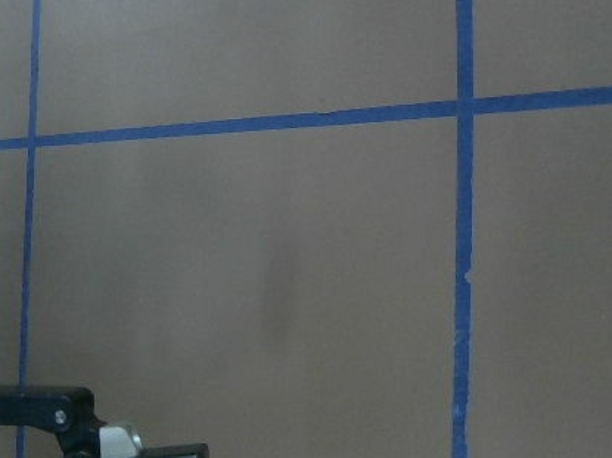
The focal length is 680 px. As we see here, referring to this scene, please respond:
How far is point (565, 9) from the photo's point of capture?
396 millimetres

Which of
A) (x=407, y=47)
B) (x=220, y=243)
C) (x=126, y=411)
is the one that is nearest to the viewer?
(x=407, y=47)

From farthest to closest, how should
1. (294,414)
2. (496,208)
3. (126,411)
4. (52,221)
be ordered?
(52,221) > (126,411) > (294,414) > (496,208)

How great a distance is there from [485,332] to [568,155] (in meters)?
0.113

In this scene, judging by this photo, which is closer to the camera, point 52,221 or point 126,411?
point 126,411

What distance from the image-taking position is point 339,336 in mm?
460

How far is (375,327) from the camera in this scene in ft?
1.468

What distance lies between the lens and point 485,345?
41.3 centimetres

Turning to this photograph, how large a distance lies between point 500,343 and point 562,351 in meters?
0.034

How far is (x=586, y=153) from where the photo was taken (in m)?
0.390

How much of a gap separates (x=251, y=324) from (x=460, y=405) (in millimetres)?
157

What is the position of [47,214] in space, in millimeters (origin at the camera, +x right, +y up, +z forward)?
(-233, 13, 603)

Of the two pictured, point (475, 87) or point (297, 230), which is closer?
point (475, 87)

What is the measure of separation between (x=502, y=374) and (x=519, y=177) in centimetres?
11.6

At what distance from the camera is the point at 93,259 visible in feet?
1.880

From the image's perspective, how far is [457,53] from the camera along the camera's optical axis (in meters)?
0.425

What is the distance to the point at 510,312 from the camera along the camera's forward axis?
16.02 inches

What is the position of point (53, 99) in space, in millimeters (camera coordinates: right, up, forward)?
(-229, 118, 603)

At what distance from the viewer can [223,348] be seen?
1.656ft

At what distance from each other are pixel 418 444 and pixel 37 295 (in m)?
0.366

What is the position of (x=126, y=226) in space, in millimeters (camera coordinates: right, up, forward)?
(-149, 2, 556)

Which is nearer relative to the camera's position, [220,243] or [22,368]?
[220,243]

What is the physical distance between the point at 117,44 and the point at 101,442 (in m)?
0.398
